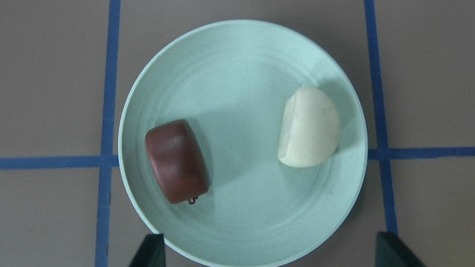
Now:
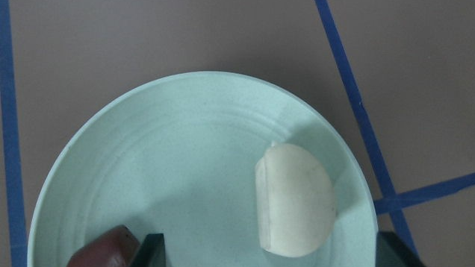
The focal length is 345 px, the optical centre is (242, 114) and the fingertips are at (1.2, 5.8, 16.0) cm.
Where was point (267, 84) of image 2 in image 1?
[308, 41]
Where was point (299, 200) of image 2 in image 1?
[314, 127]
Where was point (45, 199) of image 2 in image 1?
[136, 89]
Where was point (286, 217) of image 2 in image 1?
[301, 136]
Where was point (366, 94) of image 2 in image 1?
[384, 66]
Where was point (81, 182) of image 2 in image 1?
[159, 84]
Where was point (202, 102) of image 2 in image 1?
[256, 46]
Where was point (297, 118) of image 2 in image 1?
[326, 72]
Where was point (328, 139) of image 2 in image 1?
[345, 93]
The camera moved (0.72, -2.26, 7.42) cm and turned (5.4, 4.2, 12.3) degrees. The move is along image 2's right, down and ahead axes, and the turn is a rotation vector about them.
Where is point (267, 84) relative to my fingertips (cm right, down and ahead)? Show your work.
Same point in image 1: (308, 41)
Lens distortion: small
Without the rotation = (308, 41) rotated by (-5.4, -4.2, -12.3) degrees = (268, 65)
Shift in y = 65 - 84 = -19 px
Pixels from centre = 65 - 114 = -49 px
Depth = (focal length · move down - pixels from centre · move ahead) / shift = (345 · (-2.26) - (-49) · 7.42) / (-19) = (-779.7 - (-363.58)) / (-19) = -416.12 / (-19) = 21.9 cm
Right of the camera = (x - centre x) · depth / focal length = (267 - 242) · 21.9 / 345 = 1.6 cm
Down from the camera = (y - centre y) · depth / focal length = (84 - 114) · 21.9 / 345 = -1.9 cm
Offset = (right, down, depth) - fingertips = (1.6, -1.9, 21.9) - (1.2, 5.8, 16.0) = (0.4, -7.7, 5.9) cm
Between the fingers? no
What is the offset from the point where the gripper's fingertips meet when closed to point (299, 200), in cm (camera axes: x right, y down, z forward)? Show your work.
Same point in image 1: (314, 127)
Lens distortion: small
Without the rotation = (314, 127) rotated by (-5.4, -4.2, -12.3) degrees = (293, 146)
Shift in y = 146 - 200 = -54 px
Pixels from centre = 146 - 114 = 32 px
Depth = (focal length · move down - pixels from centre · move ahead) / shift = (345 · (-2.26) - 32 · 7.42) / (-54) = (-779.7 - 237.44) / (-54) = -1017.14 / (-54) = 18.8 cm
Right of the camera = (x - centre x) · depth / focal length = (299 - 242) · 18.8 / 345 = 3.1 cm
Down from the camera = (y - centre y) · depth / focal length = (200 - 114) · 18.8 / 345 = 4.7 cm
Offset = (right, down, depth) - fingertips = (3.1, 4.7, 18.8) - (1.2, 5.8, 16.0) = (1.9, -1.1, 2.8) cm
Between the fingers? no
